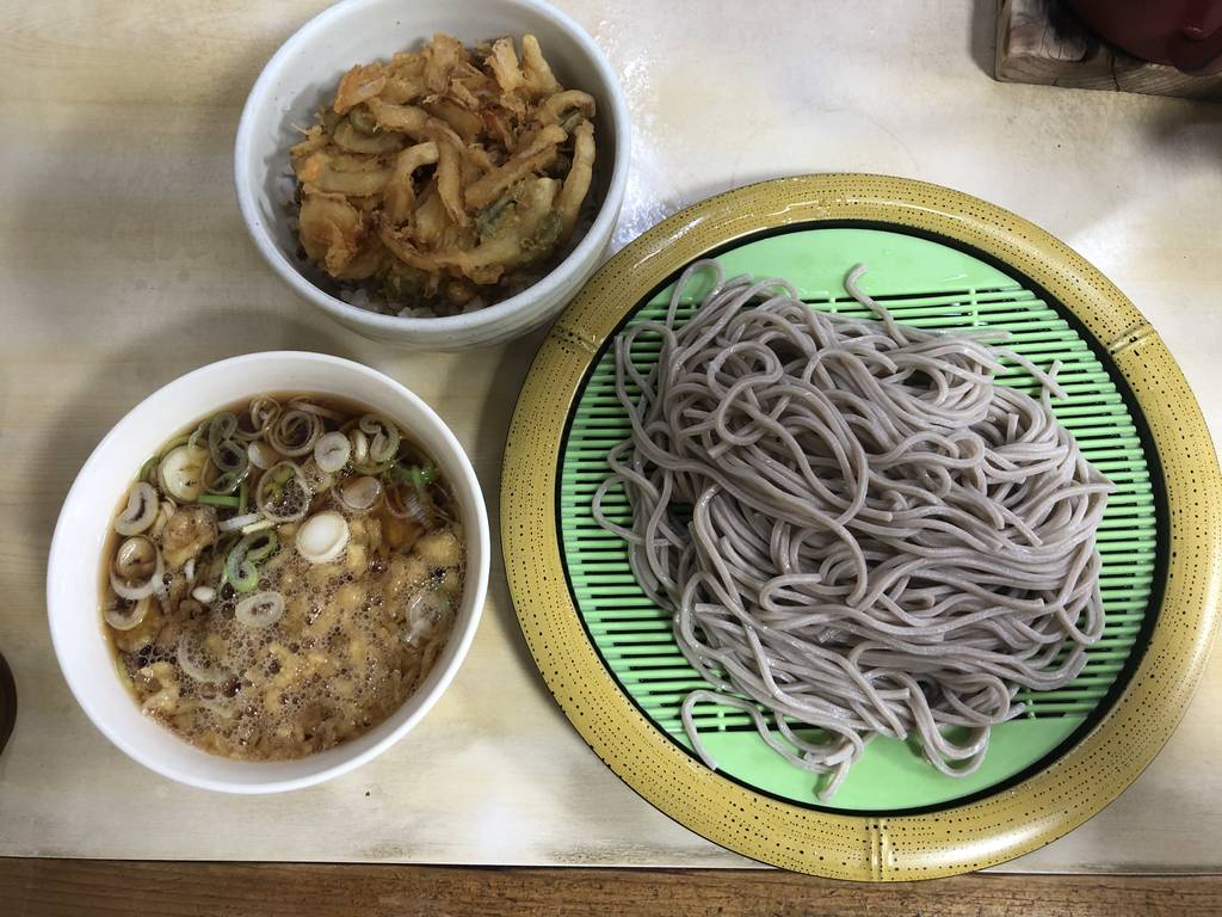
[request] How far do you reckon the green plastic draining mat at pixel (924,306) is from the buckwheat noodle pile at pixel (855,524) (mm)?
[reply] 95 mm
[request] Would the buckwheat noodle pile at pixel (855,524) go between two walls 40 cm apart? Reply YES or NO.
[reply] YES
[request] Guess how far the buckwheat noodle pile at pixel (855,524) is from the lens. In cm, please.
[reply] 39.8 cm
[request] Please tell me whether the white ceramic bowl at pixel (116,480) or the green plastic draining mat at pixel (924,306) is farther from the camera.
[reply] the green plastic draining mat
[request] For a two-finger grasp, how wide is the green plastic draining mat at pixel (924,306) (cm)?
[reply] 21.5 cm
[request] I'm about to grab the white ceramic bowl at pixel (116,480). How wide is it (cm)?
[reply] 14.3 cm
